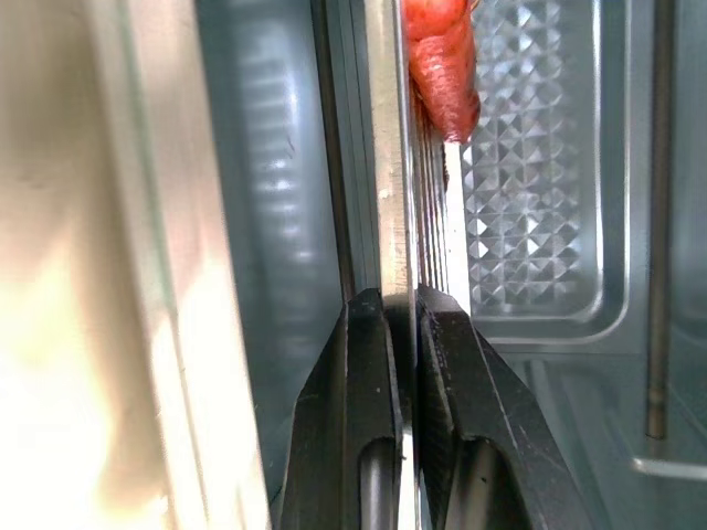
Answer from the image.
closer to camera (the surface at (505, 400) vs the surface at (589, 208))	The surface at (505, 400).
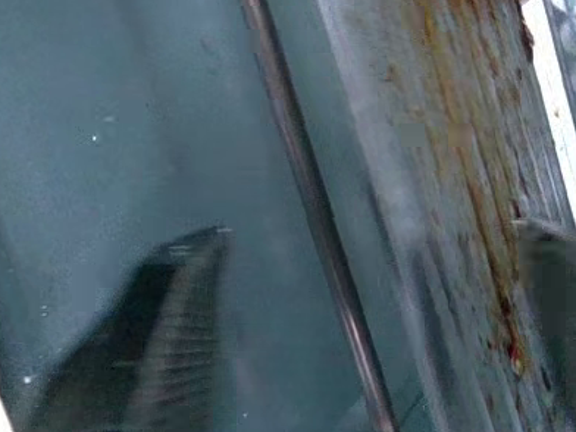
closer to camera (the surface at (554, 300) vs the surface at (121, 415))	The surface at (121, 415).
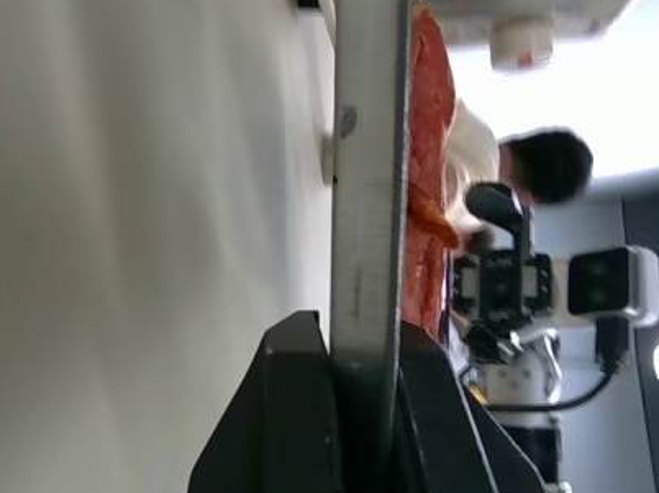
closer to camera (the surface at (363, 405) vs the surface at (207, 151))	The surface at (363, 405).
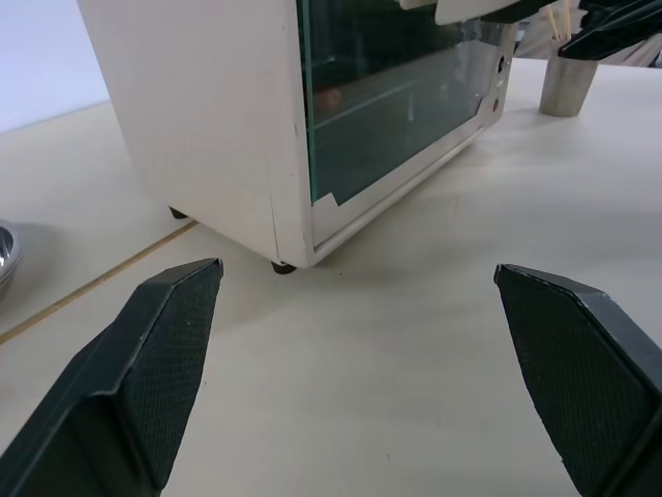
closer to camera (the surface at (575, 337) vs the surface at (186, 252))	The surface at (575, 337).
